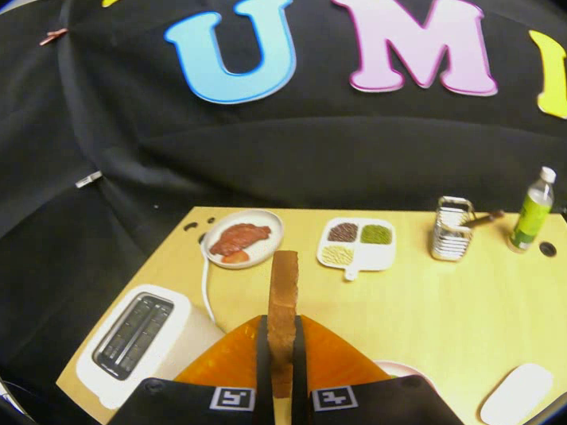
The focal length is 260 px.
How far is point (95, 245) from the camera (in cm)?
76.5
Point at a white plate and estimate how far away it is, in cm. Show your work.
Position in the image: (258, 217)
Edge pixels: (201, 250), (283, 229)
Apparent size = sqrt((283 - 201)**2 + (250 - 229)**2) = 85 px
True size ~ 21.0 cm
Depth = focal length * true size / apparent size = 260 * 21.0 / 85 = 64.2 cm
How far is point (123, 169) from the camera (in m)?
0.790
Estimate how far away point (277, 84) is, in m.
0.526
